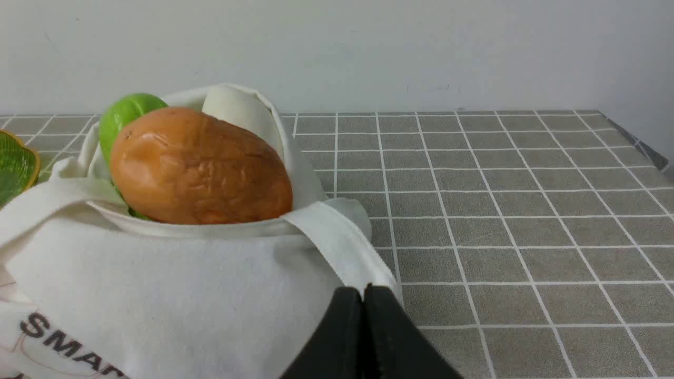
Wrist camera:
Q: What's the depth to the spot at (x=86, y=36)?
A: Roughly 54 centimetres.
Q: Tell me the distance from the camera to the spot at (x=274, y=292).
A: The camera is 21 centimetres from the spot at (x=274, y=292).
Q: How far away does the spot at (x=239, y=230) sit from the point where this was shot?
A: 22 centimetres, roughly.
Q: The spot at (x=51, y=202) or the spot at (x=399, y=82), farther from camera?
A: The spot at (x=399, y=82) is the farther one.
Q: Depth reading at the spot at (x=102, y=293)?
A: About 20 centimetres from the camera.
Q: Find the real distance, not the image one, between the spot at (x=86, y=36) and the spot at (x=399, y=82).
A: Somewhere around 36 centimetres.
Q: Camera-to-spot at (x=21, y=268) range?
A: Approximately 21 centimetres.
